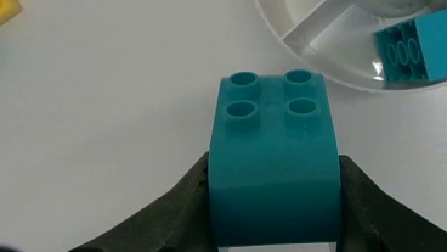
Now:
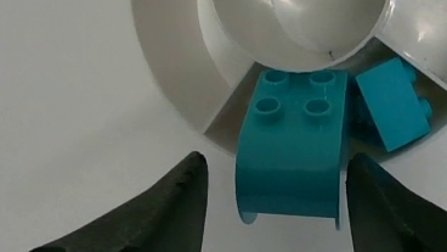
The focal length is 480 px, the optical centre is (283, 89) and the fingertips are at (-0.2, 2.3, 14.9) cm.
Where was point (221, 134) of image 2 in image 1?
[297, 42]
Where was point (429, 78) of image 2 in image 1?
out of view
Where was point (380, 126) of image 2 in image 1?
[427, 59]
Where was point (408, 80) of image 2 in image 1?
out of view
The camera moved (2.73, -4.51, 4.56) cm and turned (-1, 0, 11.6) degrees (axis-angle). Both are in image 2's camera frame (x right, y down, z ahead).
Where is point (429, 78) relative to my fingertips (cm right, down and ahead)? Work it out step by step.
Match in image 1: out of view, so can't triangulate
Depth by eye ≈ 19.2 cm
Right of the camera = (x - centre x) * depth / focal length = (429 - 283) * 19.2 / 480 = 5.8 cm
Down from the camera = (y - centre y) * depth / focal length = (78 - 89) * 19.2 / 480 = -0.4 cm
Offset = (right, down, depth) - fingertips = (5.8, -0.4, 19.2) - (-0.2, 2.3, 14.9) = (6.0, -2.7, 4.3) cm
Is that point where the fingertips would close? no
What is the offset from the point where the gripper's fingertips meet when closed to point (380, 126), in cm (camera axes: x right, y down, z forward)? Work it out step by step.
Match in image 1: (427, 59)
Lens distortion: small
Corrected for the turn = (427, 59) rotated by (1, 0, -11.6) degrees = (417, 22)
Disparity in y = 22 - 126 = -104 px
Pixels from centre = 22 - 89 = -67 px
Depth = (focal length * move down - pixels from centre * move ahead) / disparity = (480 * (-4.51) - (-67) * 4.56) / (-104) = (-2164.8 - (-305.52)) / (-104) = -1859.28 / (-104) = 17.9 cm
Right of the camera = (x - centre x) * depth / focal length = (380 - 283) * 17.9 / 480 = 3.6 cm
Down from the camera = (y - centre y) * depth / focal length = (126 - 89) * 17.9 / 480 = 1.4 cm
Offset = (right, down, depth) - fingertips = (3.6, 1.4, 17.9) - (-0.2, 2.3, 14.9) = (3.8, -0.9, 3.0) cm
Is that point where the fingertips would close? no
